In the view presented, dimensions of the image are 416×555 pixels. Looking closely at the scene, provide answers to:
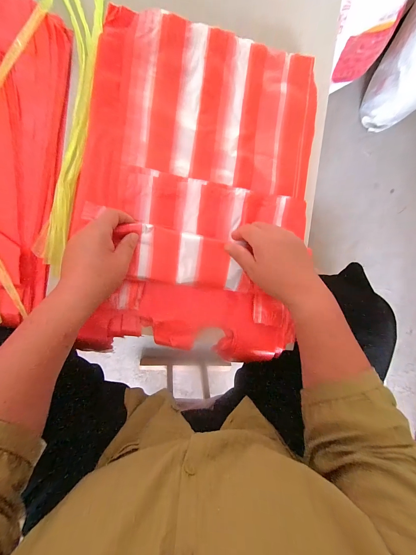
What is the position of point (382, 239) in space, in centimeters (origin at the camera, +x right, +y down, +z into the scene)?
(71.2, -15.7, 94.9)

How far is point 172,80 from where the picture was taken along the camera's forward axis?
359mm

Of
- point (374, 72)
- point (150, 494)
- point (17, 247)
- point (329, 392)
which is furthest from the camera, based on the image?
point (374, 72)

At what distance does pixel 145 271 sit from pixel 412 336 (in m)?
1.131

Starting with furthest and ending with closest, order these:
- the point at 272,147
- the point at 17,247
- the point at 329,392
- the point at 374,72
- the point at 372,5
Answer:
the point at 374,72
the point at 372,5
the point at 272,147
the point at 17,247
the point at 329,392

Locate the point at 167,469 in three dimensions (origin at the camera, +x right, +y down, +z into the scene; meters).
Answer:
(-0.047, 0.218, 0.256)

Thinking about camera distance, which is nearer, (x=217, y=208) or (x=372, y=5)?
(x=217, y=208)

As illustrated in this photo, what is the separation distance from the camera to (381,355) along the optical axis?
0.424 meters

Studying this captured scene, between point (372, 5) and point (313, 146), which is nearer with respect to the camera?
point (313, 146)

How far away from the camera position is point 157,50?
1.152 feet

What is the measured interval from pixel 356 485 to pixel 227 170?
444 millimetres

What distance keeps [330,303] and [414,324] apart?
94.4 cm

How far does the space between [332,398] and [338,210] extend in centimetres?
88.6

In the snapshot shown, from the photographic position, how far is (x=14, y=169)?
0.334 meters

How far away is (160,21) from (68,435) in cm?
66.8

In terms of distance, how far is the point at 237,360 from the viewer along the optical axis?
41.7cm

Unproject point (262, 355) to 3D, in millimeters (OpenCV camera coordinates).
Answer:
(97, 141, 411)

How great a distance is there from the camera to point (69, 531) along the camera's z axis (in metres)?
0.198

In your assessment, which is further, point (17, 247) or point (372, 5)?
point (372, 5)

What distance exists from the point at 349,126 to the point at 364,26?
1.062 ft

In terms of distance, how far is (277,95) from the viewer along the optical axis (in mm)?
390

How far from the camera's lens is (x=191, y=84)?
365 millimetres

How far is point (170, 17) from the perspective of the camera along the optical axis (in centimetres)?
35.0
